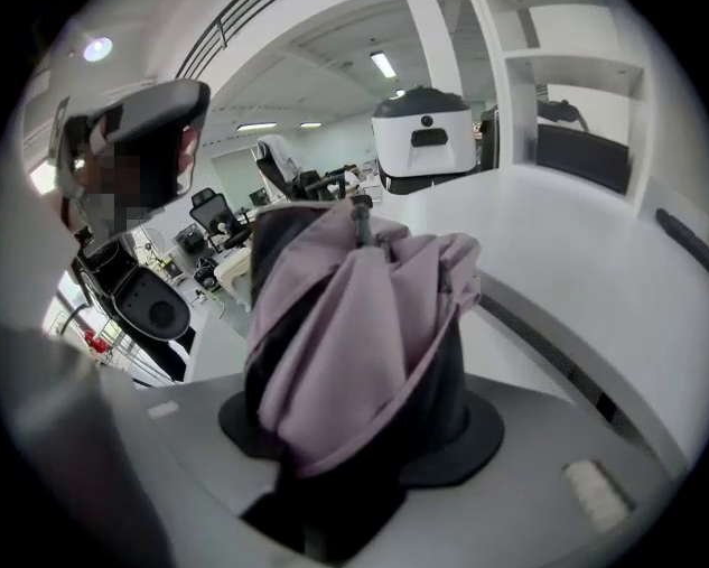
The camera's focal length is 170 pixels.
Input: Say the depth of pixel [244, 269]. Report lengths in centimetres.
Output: 113.3
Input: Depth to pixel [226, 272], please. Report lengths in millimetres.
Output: 1026
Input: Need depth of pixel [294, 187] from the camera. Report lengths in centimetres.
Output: 105.4
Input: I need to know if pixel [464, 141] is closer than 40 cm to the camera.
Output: no
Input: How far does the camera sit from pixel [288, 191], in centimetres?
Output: 104.5
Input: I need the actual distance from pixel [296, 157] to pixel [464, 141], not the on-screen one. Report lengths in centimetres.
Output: 106.9
